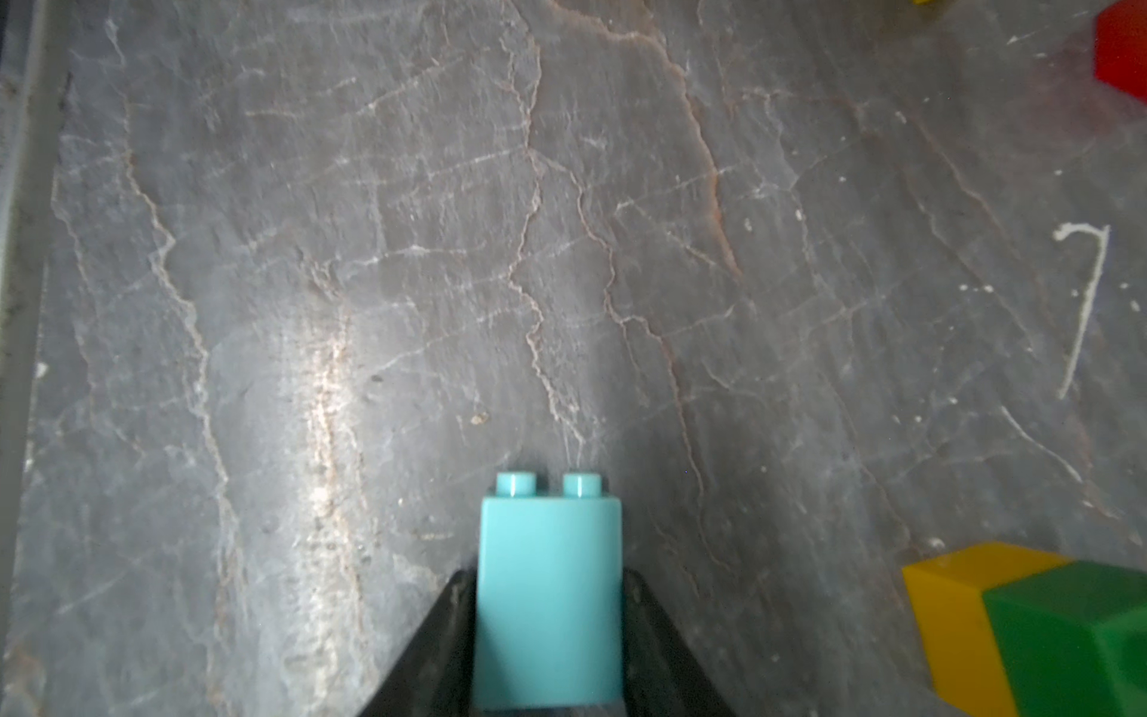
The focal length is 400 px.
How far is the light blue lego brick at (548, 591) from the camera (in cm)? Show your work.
True size ≈ 3.1 cm
Edge pixels: (477, 591), (620, 591)
Size in the image = 620 - 477 = 143 px
Depth = focal length × true size / size in the image = 400 × 3.1 / 143 = 8.7 cm
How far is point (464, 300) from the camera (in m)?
0.110
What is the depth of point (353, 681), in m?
0.091
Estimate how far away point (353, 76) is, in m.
0.118
